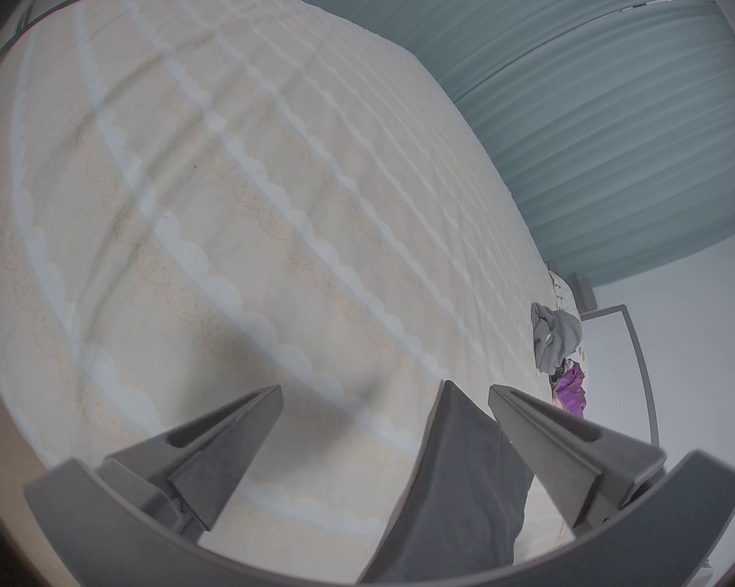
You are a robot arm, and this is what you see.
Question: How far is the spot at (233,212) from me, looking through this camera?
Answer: Roughly 131 millimeters.

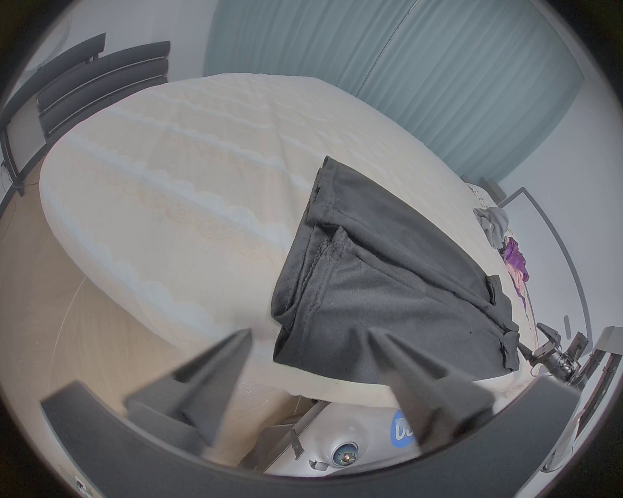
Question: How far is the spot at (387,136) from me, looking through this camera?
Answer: Roughly 463 millimeters.

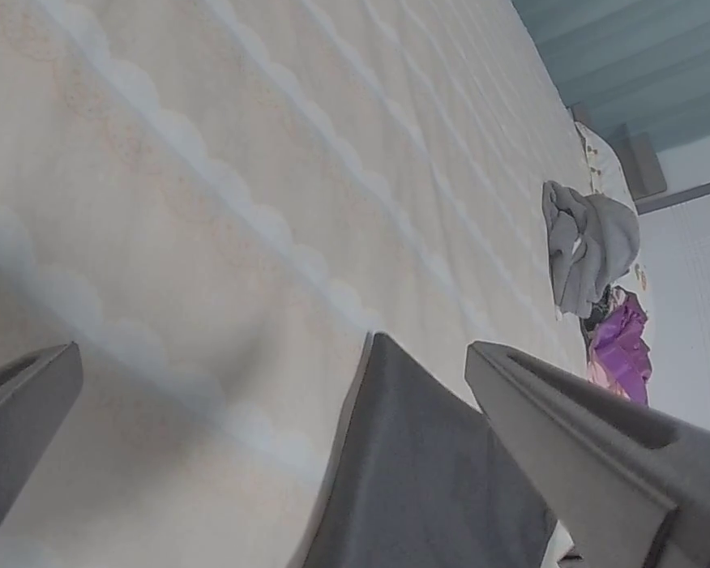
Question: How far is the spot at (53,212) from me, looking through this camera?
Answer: Roughly 111 millimeters.

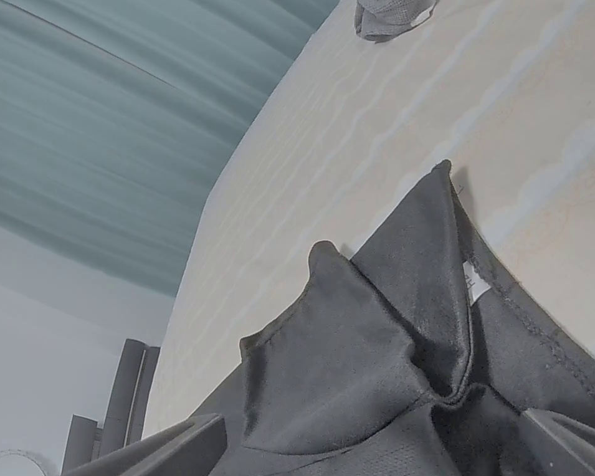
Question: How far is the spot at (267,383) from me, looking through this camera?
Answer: Roughly 240 millimeters.

